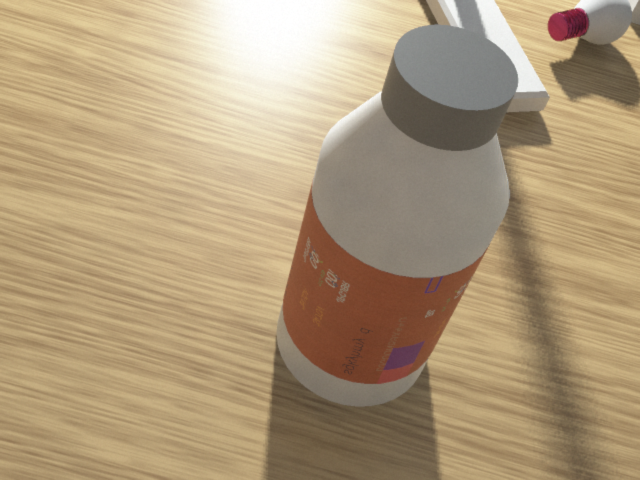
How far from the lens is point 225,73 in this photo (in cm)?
36.2

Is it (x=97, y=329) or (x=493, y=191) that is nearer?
(x=493, y=191)

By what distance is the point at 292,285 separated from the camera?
0.257 metres

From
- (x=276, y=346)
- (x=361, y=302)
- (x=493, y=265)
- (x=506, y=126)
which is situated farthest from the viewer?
(x=506, y=126)

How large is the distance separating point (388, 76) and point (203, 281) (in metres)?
0.122

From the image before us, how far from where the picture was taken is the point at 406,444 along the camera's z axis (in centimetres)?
26.8

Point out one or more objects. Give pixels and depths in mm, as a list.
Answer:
- bulb (592, 21): 403 mm

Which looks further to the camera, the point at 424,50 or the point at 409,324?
the point at 409,324

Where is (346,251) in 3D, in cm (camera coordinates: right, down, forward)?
(0.7, 0.3, 22.0)

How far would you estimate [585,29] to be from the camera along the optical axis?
0.404 metres

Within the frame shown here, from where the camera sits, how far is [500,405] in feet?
0.929

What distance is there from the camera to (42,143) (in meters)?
0.319

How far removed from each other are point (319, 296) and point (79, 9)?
20.5 centimetres

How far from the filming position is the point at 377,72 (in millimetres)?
380

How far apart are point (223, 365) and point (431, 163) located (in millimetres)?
110

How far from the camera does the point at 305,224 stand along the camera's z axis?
0.782 feet

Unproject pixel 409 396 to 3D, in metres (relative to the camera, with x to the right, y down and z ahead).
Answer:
(0.029, 0.052, 0.279)
